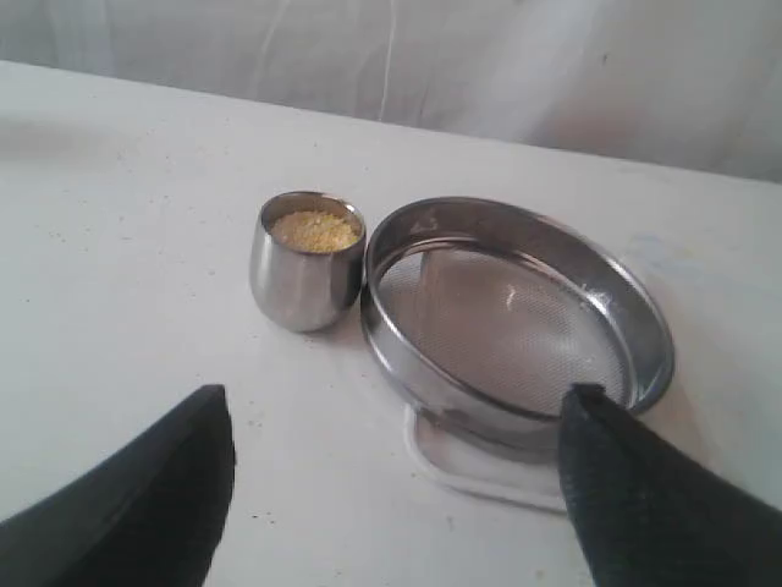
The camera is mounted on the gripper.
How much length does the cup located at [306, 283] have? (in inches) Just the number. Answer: 3.9
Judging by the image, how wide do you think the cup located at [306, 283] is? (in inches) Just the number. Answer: 2.8
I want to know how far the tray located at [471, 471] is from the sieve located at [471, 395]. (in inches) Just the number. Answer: 2.1
